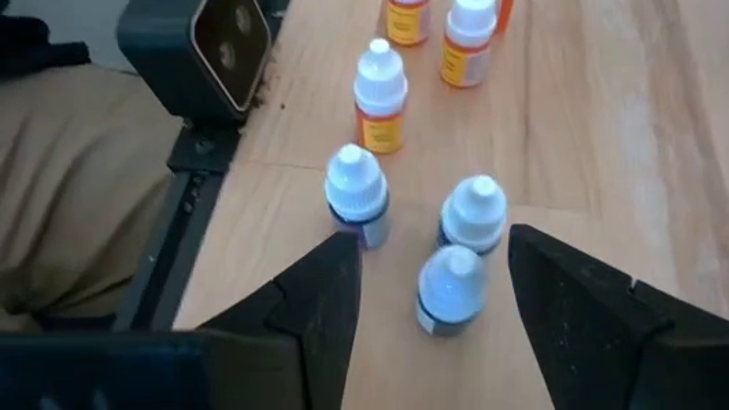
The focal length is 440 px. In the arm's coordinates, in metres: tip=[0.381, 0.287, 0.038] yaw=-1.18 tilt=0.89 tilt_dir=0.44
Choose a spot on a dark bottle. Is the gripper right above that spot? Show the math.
Dark bottle: pixel (451, 287)
Spot straight below the gripper: (436, 242)
Gap right in the image ≈ 0.003 m
Gap up in the image ≈ -0.010 m
Image right, in the arm's axes = (cos(yaw), sin(yaw)) = (cos(-1.18), sin(-1.18)) = (0.381, -0.925)
Image up, in the arm's axes = (-sin(yaw), cos(yaw)) = (0.925, 0.381)
Move = gap right · image right + gap up · image up = 0.003 · (0.381, -0.925) + (-0.010) · (0.925, 0.381) = (-0.008, -0.007) m
Target = tip + move = (0.381, 0.287) + (-0.008, -0.007) = (0.373, 0.280) m
Length of the move = √((-0.008)² + (-0.007)²) = 0.011 m
Lined up (within 0.02 m)? 0.011 < 0.02, so yes
